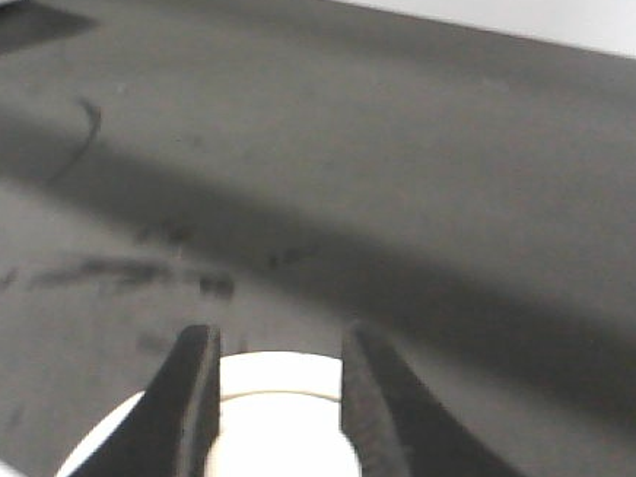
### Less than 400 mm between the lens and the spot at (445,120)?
No.

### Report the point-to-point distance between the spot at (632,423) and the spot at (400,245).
176 mm.

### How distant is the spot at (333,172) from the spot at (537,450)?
275 mm.

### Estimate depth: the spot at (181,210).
514 mm.

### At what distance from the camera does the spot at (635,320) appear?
450 mm.

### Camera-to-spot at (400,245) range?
495 mm.

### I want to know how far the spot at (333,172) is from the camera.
573 mm.

